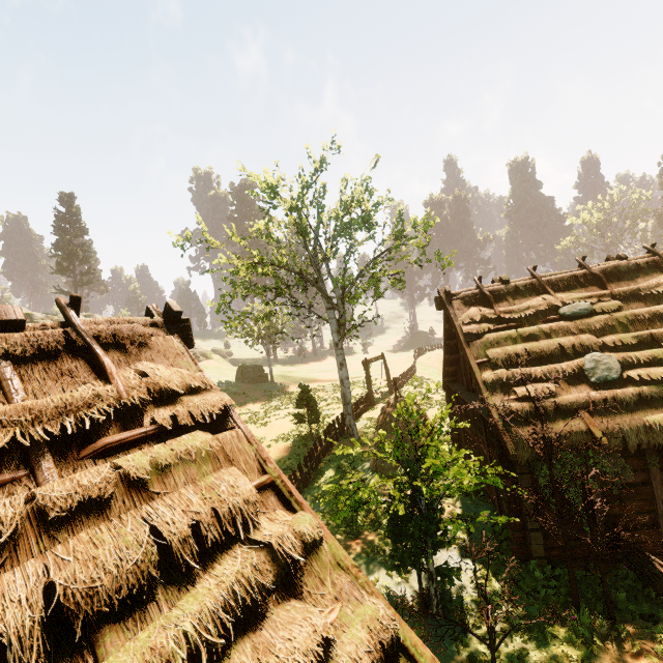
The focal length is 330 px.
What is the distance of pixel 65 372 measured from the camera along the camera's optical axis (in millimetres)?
4160

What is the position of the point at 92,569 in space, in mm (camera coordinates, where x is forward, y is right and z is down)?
(2643, -1903, 1895)

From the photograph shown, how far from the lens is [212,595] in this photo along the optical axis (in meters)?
2.88

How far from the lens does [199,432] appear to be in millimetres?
4125

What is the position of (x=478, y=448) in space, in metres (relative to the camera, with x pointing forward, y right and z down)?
(12.75, 5.64, 4.48)

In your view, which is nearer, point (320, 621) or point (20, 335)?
point (320, 621)

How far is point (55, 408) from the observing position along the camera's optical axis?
141 inches

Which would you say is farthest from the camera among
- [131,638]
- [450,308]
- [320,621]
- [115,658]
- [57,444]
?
[450,308]

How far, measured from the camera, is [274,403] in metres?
32.6

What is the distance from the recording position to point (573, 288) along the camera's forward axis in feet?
38.5

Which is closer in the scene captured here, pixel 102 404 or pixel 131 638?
pixel 131 638

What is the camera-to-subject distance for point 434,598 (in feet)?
26.3

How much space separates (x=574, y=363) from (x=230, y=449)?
9934mm

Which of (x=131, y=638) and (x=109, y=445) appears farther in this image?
(x=109, y=445)

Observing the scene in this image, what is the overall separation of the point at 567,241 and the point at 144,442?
89.1 m

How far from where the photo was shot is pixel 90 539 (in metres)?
2.85

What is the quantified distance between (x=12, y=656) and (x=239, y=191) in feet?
279

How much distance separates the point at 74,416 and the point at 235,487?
1.94 meters

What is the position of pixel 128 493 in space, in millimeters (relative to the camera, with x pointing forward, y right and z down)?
(3277, -2002, 1603)

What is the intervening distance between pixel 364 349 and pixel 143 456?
7657cm

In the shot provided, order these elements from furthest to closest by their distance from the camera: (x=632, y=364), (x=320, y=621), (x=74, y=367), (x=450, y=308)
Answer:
(x=450, y=308) → (x=632, y=364) → (x=74, y=367) → (x=320, y=621)

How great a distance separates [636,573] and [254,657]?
9683mm

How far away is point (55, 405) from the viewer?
3.61 metres
